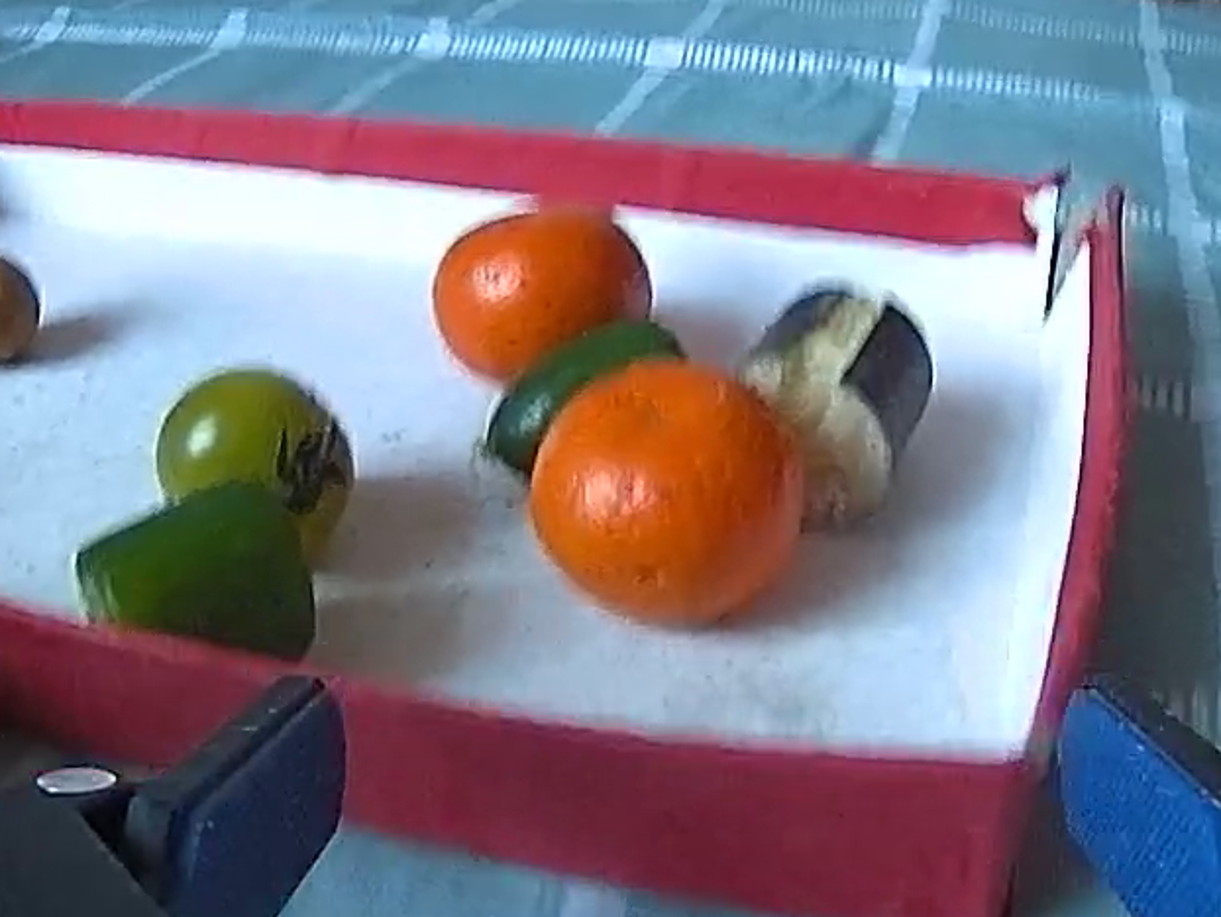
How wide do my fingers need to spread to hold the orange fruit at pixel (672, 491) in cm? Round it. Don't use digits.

four centimetres

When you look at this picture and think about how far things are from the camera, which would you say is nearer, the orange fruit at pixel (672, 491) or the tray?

the tray

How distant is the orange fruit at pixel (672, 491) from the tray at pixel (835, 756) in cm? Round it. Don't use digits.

seven centimetres

